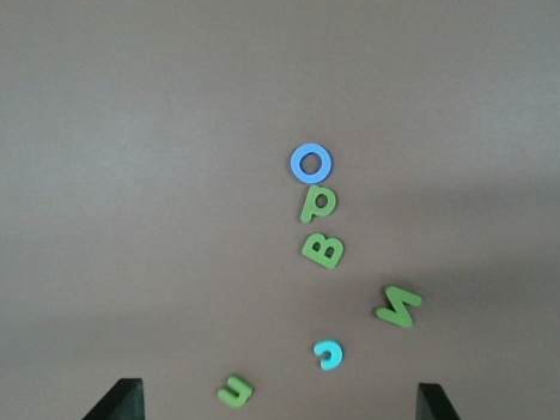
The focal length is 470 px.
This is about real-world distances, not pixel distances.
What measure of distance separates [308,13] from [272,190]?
146 millimetres

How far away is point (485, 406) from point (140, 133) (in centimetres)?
38.3

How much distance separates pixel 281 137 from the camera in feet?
1.270

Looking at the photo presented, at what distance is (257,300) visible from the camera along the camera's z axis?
39.9 cm

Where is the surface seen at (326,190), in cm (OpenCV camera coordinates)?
(3.8, -1.5, 38.2)

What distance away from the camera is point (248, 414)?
407 mm

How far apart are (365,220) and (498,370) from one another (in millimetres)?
181

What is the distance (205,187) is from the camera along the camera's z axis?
0.393 meters

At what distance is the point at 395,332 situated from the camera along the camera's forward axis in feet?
1.299

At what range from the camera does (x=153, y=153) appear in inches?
15.47

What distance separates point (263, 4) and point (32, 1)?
184 millimetres

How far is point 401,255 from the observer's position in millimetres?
390

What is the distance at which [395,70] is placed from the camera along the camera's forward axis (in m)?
0.379

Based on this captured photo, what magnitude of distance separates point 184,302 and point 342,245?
14.4 cm

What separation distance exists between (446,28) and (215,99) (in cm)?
19.7

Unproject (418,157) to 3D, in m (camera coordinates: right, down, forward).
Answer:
(0.116, -0.044, 0.383)

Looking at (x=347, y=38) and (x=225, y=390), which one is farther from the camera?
(x=225, y=390)

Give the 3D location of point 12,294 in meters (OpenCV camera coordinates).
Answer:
(-0.229, 0.073, 0.408)

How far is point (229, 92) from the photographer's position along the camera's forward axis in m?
0.386
